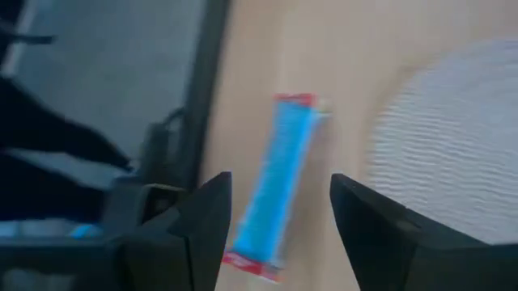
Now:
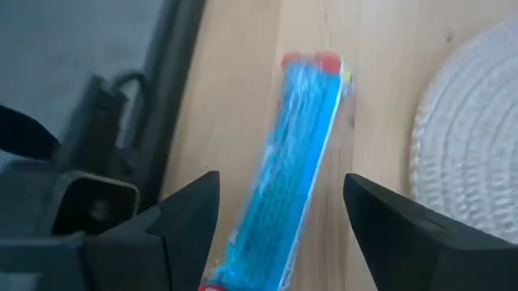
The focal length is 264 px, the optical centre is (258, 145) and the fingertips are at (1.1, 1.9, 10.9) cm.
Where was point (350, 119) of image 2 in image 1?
[325, 139]
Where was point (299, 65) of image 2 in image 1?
[287, 103]
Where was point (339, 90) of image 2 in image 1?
[315, 121]
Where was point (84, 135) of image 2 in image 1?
[150, 161]
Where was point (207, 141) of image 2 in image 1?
[226, 151]
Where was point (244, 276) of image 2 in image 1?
[250, 245]
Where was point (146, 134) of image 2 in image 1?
[186, 151]
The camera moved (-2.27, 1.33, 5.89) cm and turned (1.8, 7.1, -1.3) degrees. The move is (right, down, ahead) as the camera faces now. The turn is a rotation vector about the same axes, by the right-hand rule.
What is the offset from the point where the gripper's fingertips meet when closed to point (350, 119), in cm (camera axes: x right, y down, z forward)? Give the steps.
Match in image 1: (325, 139)
Lens distortion: small
With the camera's turn undone = (325, 139) rotated by (-1.8, -7.1, 1.3) degrees = (291, 148)
Shift in x = 291 - 350 = -59 px
Pixels from centre = 291 - 258 = 33 px
Depth = (focal length × move right - pixels from centre × move ahead) / shift = (264 × (-2.27) - 33 × 5.89) / (-59) = (-599.28 - 194.37) / (-59) = -793.65 / (-59) = 13.5 cm
Right of the camera = (x - centre x) × depth / focal length = (350 - 258) × 13.5 / 264 = 4.7 cm
Down from the camera = (y - centre y) × depth / focal length = (119 - 145) × 13.5 / 264 = -1.3 cm
From the fingertips = (right, down, depth) - fingertips = (4.7, -1.3, 13.5) - (1.1, 1.9, 10.9) = (3.6, -3.2, 2.6) cm
Is that point where the fingertips would close? no
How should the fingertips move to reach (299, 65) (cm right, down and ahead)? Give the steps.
Match in image 1: (287, 103)
Lens distortion: small
With the camera's turn undone = (287, 103) rotated by (-1.8, -7.1, 1.3) degrees = (255, 112)
Shift in y = 112 - 65 = 47 px
Pixels from centre = 112 - 145 = -33 px
Depth = (focal length × move down - pixels from centre × move ahead) / shift = (264 × 1.33 - (-33) × 5.89) / 47 = (351.12 - (-194.37)) / 47 = 545.49 / 47 = 11.6 cm
Right of the camera = (x - centre x) × depth / focal length = (299 - 258) × 11.6 / 264 = 1.8 cm
Down from the camera = (y - centre y) × depth / focal length = (65 - 145) × 11.6 / 264 = -3.5 cm
From the fingertips = (right, down, depth) - fingertips = (1.8, -3.5, 11.6) - (1.1, 1.9, 10.9) = (0.7, -5.4, 0.7) cm
Is that point where the fingertips would close? no
